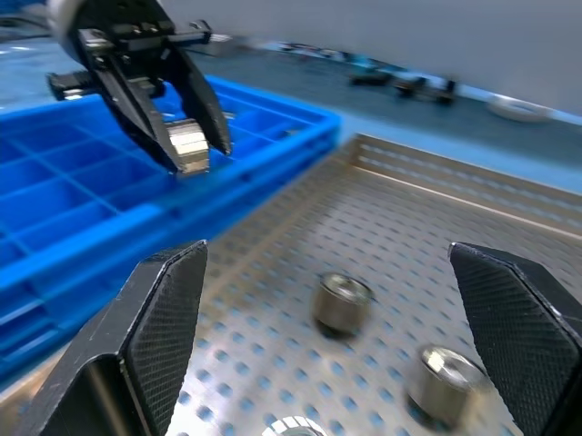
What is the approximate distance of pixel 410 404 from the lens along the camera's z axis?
0.614 ft

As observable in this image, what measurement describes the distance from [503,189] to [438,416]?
25.3cm

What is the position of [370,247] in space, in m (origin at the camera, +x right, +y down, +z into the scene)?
(0.071, 0.024, 0.293)

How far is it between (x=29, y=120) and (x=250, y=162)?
0.707 ft

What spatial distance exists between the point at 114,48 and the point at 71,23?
0.029m

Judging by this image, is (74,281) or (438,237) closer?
(74,281)

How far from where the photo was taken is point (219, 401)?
0.179 meters

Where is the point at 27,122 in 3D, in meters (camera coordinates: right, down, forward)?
(-0.233, -0.088, 0.325)

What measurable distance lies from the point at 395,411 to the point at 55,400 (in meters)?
0.176

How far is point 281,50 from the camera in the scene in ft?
3.077

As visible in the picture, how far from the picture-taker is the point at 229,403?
0.179 metres

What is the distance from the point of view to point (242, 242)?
0.263 metres

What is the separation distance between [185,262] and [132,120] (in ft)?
0.488

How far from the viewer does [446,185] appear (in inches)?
14.54

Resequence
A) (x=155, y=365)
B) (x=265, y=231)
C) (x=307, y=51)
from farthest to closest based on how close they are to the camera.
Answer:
(x=307, y=51) > (x=265, y=231) > (x=155, y=365)

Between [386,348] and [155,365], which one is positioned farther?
[386,348]

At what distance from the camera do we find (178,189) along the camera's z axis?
0.790 feet

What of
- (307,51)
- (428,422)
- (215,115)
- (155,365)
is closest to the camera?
(155,365)

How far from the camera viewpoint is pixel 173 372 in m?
0.073

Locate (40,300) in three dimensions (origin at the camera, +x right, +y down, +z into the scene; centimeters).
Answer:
(-12.6, 4.2, 18.5)

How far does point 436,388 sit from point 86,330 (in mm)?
168

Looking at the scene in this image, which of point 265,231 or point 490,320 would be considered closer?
point 490,320

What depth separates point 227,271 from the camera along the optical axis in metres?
0.254
